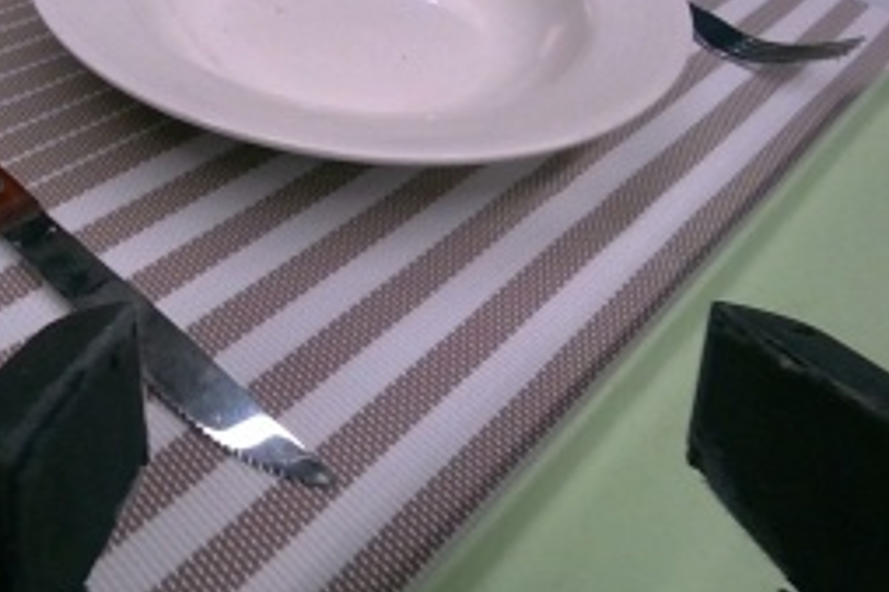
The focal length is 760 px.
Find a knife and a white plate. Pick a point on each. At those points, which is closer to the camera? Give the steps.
Knife: at (190, 383), depth ≈ 17.4 cm
White plate: at (432, 19), depth ≈ 27.7 cm
Depths: 17.4 < 27.7
Closer: knife
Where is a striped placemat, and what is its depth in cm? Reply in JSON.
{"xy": [418, 303], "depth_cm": 19.9}
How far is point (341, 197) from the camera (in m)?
0.221
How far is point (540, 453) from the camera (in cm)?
15.6
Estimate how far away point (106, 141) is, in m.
0.227
